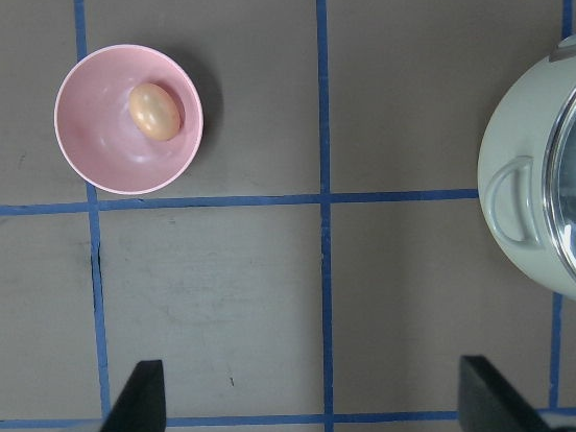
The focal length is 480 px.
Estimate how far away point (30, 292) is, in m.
0.512
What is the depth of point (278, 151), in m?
0.493
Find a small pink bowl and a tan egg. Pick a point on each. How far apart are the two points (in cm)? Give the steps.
Small pink bowl: at (103, 145), depth ≈ 47.9 cm
Tan egg: at (152, 106), depth ≈ 45.4 cm
Offset across the image ≈ 6.4 cm
Depth offset = 47.9 − 45.4 = 2.5 cm
Distance = √(offset across the image² + depth offset²) = √(6.4² + 2.5²) = 6.9 cm
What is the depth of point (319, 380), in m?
0.516
